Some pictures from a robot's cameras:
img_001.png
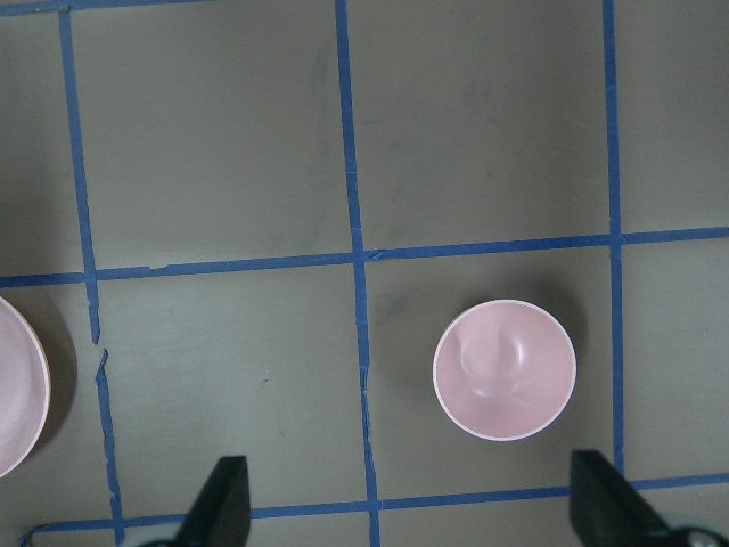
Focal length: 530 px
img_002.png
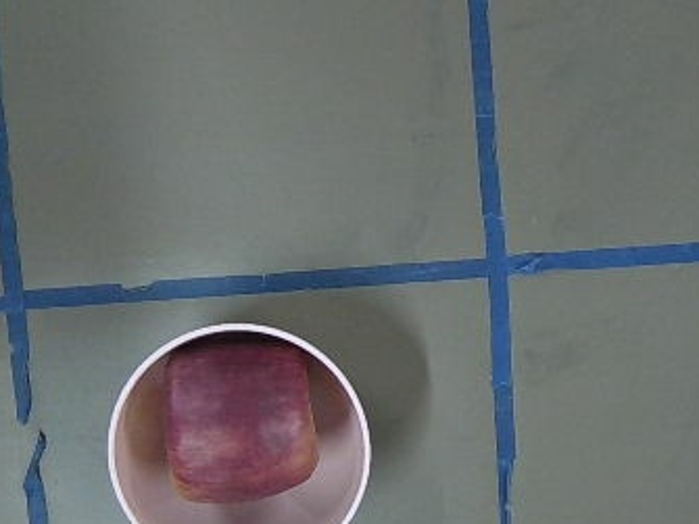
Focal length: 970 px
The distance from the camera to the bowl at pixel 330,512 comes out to 47.2 cm.
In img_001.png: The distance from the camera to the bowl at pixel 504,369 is 48.0 cm.
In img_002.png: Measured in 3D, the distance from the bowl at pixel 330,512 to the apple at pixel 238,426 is 7.0 cm.
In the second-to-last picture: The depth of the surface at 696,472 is 50.1 cm.
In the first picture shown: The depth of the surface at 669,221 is 47.6 cm.
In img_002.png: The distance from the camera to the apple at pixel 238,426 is 44.0 cm.
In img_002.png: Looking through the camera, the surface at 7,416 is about 51.4 cm away.
